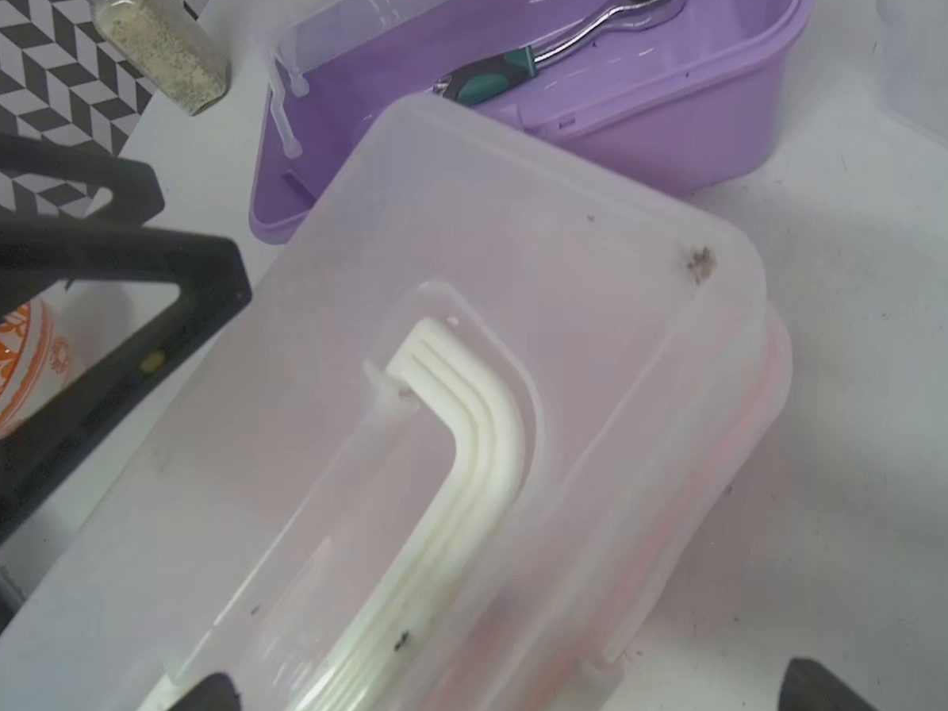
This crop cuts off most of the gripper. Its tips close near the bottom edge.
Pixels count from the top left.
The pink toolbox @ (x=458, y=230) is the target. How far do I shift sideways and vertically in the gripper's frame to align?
0.1 inches left and 2.2 inches up
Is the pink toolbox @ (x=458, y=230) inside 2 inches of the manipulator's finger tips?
No
